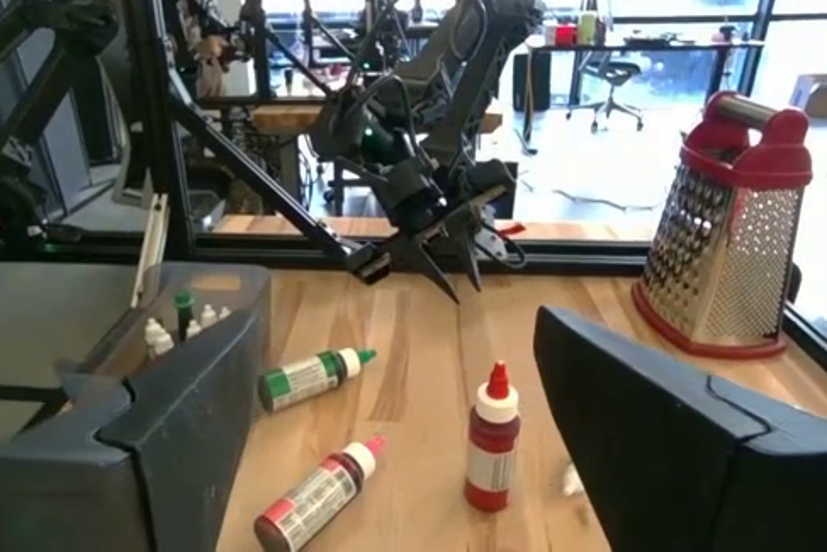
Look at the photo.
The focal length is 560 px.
<question>Does nudging the red-capped bottle @ 495,413 on its left side, as the camera sees it, move it farther or closer, relative to the red-handled grater?
(1) farther
(2) closer</question>
<answer>(2)</answer>
<question>If one arm comes in from the left edge of the photo and another from the right, which arm is farther from the red-handled grater, left or right?
(1) left
(2) right</question>
<answer>(1)</answer>
<question>Suppose the red-capped bottle @ 495,413 exactly fills one box and the red-handled grater exactly fills another. Which box holds the red-handled grater, the bigger box or the smaller box?
(1) the bigger box
(2) the smaller box</question>
<answer>(1)</answer>
<question>With a close-up lens at one fixed working distance, which of the red-capped bottle @ 495,413 or the red-handled grater would take more scanning to image completely?
(1) the red-capped bottle
(2) the red-handled grater</question>
<answer>(2)</answer>
<question>In top-left-origin pixel coordinates, would checking whether the y of the red-capped bottle @ 495,413 exceeds the y of the red-handled grater return true?
(1) no
(2) yes</question>
<answer>(2)</answer>
<question>Suppose the red-capped bottle @ 495,413 and the red-handled grater traded spots. Would the red-capped bottle @ 495,413 then be farther from the camera than the red-handled grater?
(1) no
(2) yes</question>
<answer>(2)</answer>
